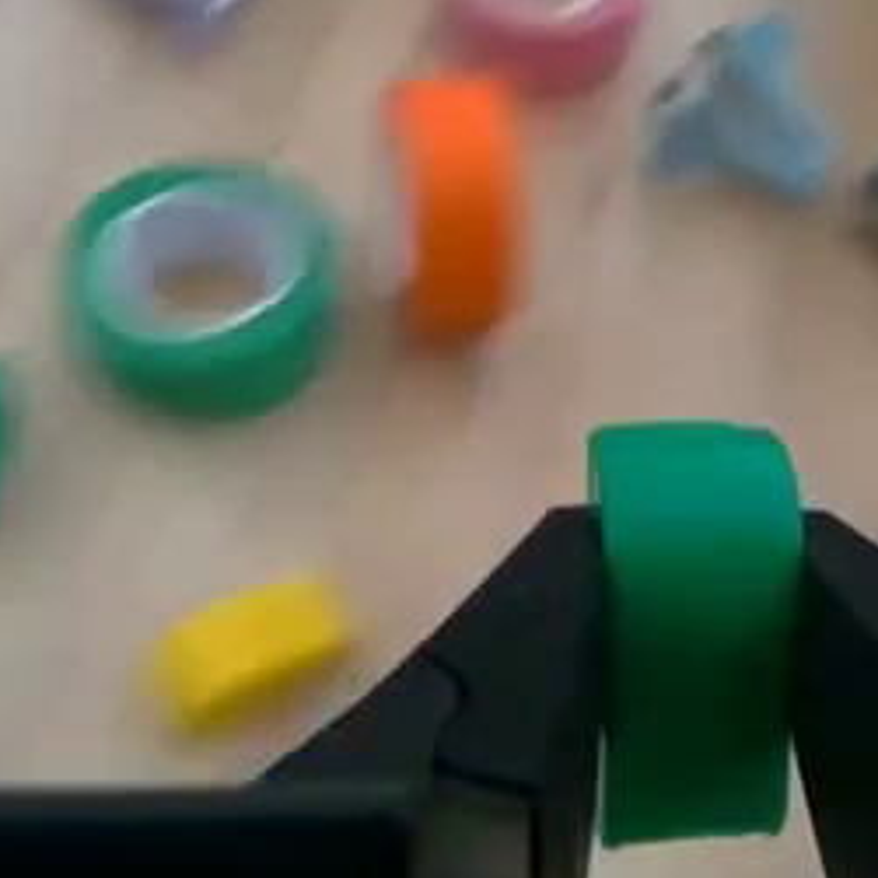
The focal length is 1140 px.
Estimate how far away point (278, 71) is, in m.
0.331
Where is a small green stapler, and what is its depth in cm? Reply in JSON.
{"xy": [694, 498], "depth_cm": 9.4}
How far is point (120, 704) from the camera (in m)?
0.228
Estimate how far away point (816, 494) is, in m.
0.283
